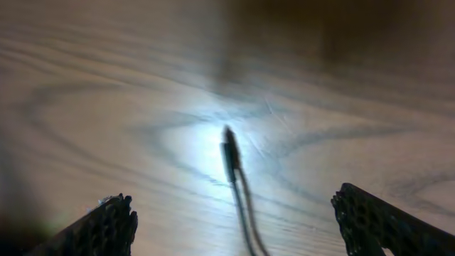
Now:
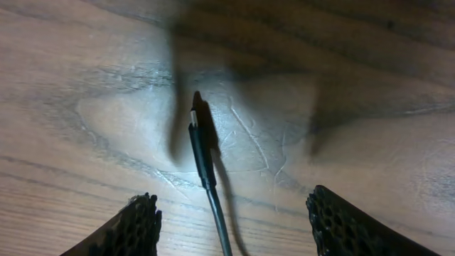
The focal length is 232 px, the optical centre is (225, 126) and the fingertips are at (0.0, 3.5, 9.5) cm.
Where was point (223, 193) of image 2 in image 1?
[243, 190]
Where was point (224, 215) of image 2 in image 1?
[243, 208]
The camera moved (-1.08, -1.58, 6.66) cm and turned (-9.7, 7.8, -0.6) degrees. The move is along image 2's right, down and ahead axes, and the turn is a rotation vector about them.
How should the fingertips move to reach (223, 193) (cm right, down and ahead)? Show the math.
In image 1: (243, 190)
Lens distortion: small
Without the rotation = (243, 190) rotated by (9.7, -7.8, 0.6) degrees = (211, 149)
Parallax in y = 149 - 193 = -44 px
Pixels from centre = 149 - 126 = 23 px
Depth = (focal length · move down - pixels from centre · move ahead) / parallax = (232 · (-1.58) - 23 · 6.66) / (-44) = (-366.56 - 153.18) / (-44) = -519.74 / (-44) = 11.8 cm
Right of the camera = (x - centre x) · depth / focal length = (223 - 225) · 11.8 / 232 = -0.1 cm
Down from the camera = (y - centre y) · depth / focal length = (193 - 126) · 11.8 / 232 = 3.4 cm
Offset = (right, down, depth) - fingertips = (-0.1, 3.4, 11.8) - (0.0, 3.5, 9.5) = (-0.1, -0.1, 2.3) cm
Between the fingers? no
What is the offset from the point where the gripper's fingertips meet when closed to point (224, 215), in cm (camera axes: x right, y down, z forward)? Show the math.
In image 1: (243, 208)
Lens distortion: small
Without the rotation = (243, 208) rotated by (9.7, -7.8, 0.6) degrees = (211, 166)
Parallax in y = 166 - 215 = -49 px
Pixels from centre = 166 - 126 = 40 px
Depth = (focal length · move down - pixels from centre · move ahead) / parallax = (232 · (-1.58) - 40 · 6.66) / (-49) = (-366.56 - 266.4) / (-49) = -632.96 / (-49) = 12.9 cm
Right of the camera = (x - centre x) · depth / focal length = (224 - 225) · 12.9 / 232 = -0.1 cm
Down from the camera = (y - centre y) · depth / focal length = (215 - 126) · 12.9 / 232 = 4.9 cm
Offset = (right, down, depth) - fingertips = (-0.1, 4.9, 12.9) - (0.0, 3.5, 9.5) = (-0.1, 1.4, 3.4) cm
Between the fingers? no
